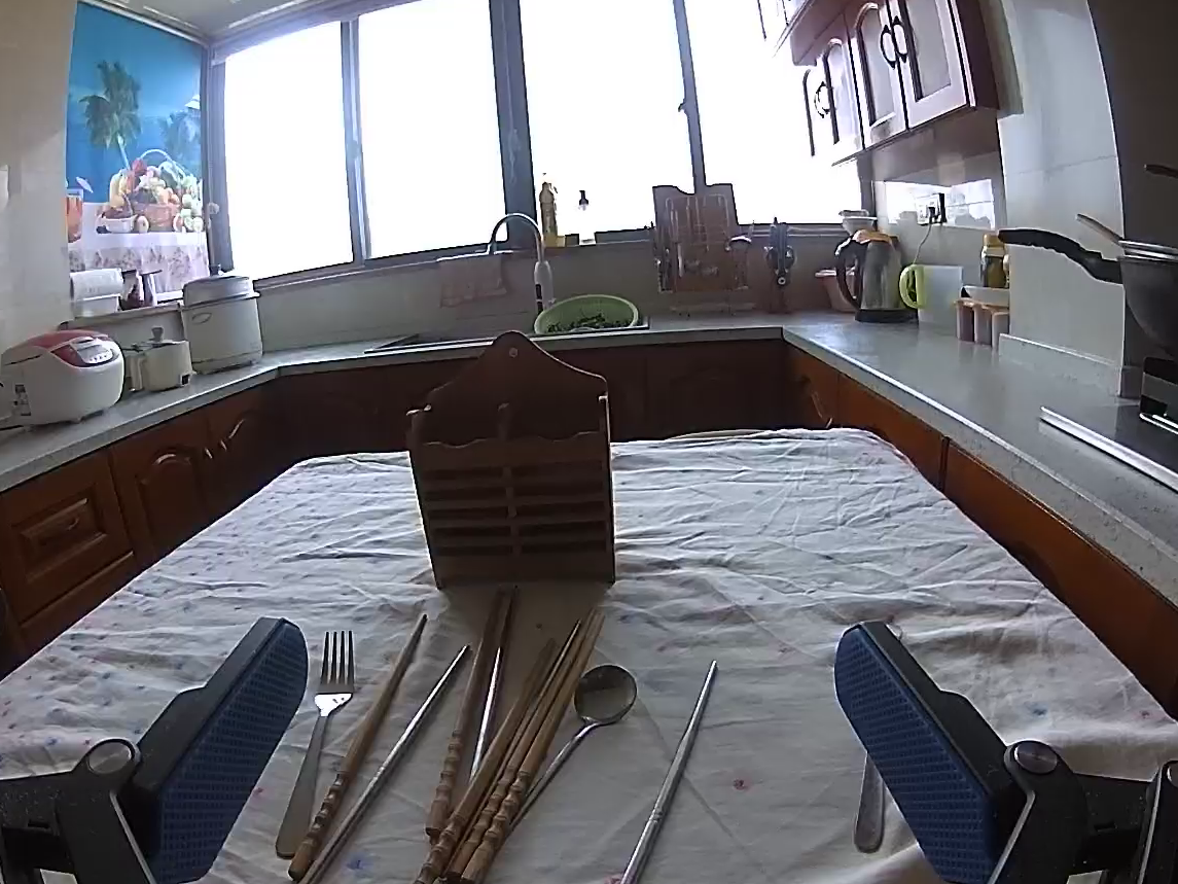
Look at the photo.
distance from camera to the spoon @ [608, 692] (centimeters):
31
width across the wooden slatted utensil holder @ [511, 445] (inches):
6
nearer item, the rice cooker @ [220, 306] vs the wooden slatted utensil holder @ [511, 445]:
wooden slatted utensil holder
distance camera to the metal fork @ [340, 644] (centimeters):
39
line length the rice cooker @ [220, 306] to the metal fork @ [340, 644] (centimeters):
169
